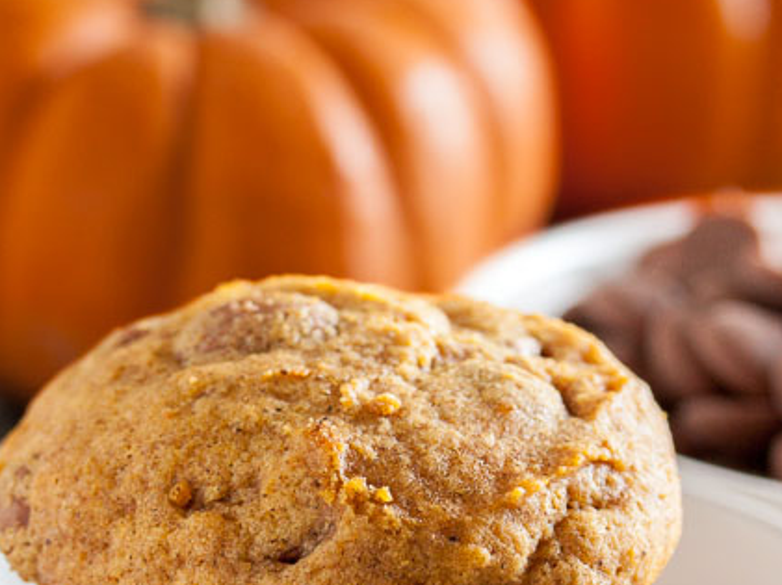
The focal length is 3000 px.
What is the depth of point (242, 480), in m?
0.269
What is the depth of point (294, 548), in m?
0.266
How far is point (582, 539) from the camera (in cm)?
26.8
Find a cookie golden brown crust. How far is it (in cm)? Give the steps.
Location: (342, 494)
Opposite edges: (2, 494), (677, 494)
Apparent size = 677 - 2 = 675 px
Real size: about 6.1 cm
Distance from the camera = focal length * real size / apparent size = 3000 * 6.1 / 675 = 27.1 cm
